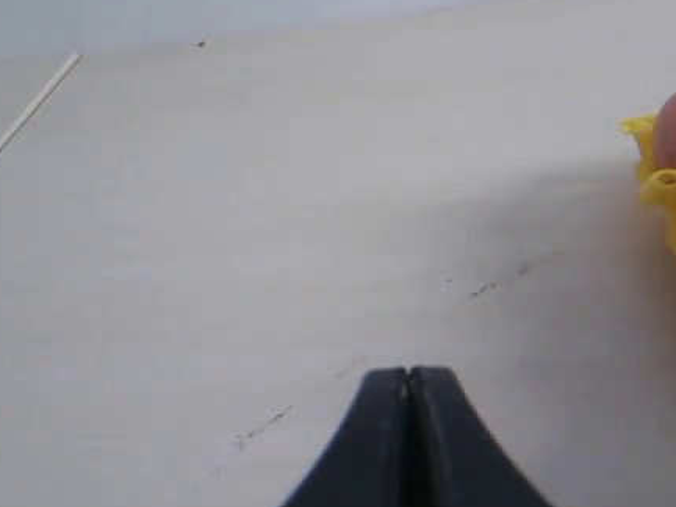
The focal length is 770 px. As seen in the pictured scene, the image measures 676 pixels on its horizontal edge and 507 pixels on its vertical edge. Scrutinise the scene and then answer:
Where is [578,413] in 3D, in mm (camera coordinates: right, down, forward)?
(94, 63, 299)

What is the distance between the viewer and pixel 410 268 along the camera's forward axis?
1.269 ft

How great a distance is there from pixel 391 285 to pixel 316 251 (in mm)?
53

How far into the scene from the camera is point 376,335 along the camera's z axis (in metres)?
0.355

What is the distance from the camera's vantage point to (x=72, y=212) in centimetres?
49.2

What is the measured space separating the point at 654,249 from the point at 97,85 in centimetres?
46.4

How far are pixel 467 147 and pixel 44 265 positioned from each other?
25.4cm

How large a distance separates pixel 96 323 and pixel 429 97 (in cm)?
26.3

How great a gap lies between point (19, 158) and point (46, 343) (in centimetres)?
21.2

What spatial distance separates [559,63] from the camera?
1.744 feet

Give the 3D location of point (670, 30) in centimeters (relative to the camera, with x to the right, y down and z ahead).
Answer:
(24.2, -16.2, 54.0)

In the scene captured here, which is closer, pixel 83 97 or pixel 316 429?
pixel 316 429

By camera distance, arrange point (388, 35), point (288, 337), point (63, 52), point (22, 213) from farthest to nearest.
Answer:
1. point (63, 52)
2. point (388, 35)
3. point (22, 213)
4. point (288, 337)

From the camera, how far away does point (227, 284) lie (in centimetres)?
40.8

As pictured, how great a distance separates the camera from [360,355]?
1.142 feet

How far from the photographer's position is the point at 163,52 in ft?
2.203

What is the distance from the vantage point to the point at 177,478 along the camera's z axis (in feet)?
1.041

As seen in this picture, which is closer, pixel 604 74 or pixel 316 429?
pixel 316 429

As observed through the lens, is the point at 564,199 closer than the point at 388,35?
Yes

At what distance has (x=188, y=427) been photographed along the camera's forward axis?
1.103ft

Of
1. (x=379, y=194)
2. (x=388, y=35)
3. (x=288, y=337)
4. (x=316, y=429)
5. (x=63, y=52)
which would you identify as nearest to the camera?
(x=316, y=429)

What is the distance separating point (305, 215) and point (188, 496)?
7.07 inches

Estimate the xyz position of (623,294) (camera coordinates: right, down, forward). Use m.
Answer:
(0.130, 0.019, 0.343)
